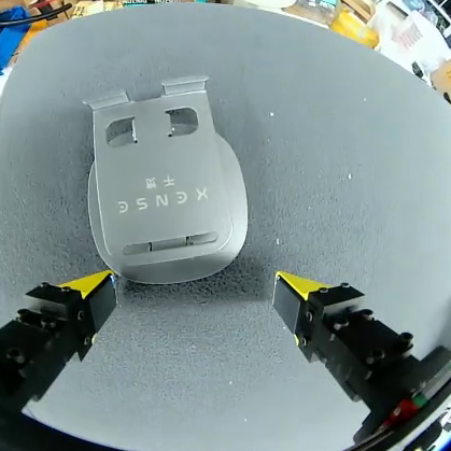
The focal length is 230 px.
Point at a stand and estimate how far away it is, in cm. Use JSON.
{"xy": [166, 200], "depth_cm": 9.7}
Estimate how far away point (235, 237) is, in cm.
11.2
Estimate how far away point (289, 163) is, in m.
0.118
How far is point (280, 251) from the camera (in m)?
0.113
